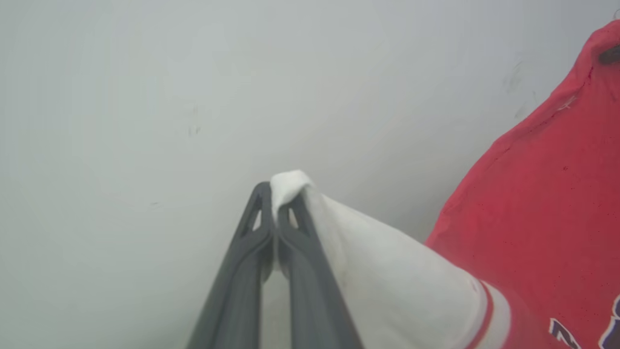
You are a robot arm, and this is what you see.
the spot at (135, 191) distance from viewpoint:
486 mm.
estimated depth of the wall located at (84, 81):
416 mm.
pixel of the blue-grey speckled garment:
Not visible.
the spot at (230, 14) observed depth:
454 mm.
